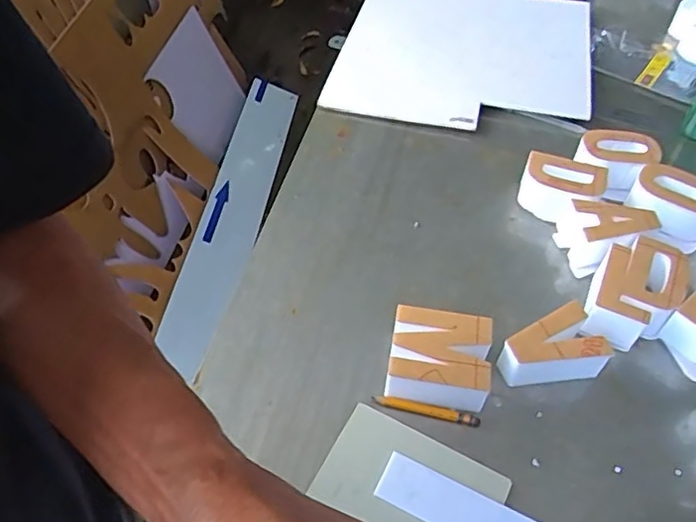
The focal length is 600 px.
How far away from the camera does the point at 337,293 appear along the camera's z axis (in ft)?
1.964

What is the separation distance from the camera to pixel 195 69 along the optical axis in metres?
1.682

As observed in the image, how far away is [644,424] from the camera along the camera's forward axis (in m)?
0.521

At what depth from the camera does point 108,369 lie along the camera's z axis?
0.279m

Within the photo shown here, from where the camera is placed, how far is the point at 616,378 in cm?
55.3

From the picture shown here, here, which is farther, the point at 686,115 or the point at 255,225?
the point at 255,225

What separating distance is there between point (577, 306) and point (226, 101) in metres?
1.446

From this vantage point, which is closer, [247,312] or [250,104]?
[247,312]

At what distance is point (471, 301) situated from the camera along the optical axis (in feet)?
1.978

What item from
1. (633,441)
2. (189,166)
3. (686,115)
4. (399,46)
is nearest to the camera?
(633,441)

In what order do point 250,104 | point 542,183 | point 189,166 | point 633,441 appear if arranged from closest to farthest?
point 633,441 < point 542,183 < point 189,166 < point 250,104

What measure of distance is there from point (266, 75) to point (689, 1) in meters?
1.327

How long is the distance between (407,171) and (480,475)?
1.150 feet

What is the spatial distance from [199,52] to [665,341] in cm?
150.1

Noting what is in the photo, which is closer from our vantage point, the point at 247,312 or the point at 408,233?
the point at 247,312

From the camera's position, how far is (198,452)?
247 millimetres

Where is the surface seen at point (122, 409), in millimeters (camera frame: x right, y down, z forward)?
(-100, 65, 266)

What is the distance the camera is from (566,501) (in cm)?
46.9

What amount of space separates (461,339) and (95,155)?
13.06 inches

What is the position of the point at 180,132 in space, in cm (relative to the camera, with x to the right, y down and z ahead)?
(-44.2, -34.0, 159.6)

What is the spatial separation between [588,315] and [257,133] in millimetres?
1414

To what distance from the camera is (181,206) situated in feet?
5.142

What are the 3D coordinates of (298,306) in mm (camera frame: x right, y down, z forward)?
(-47, 44, 584)
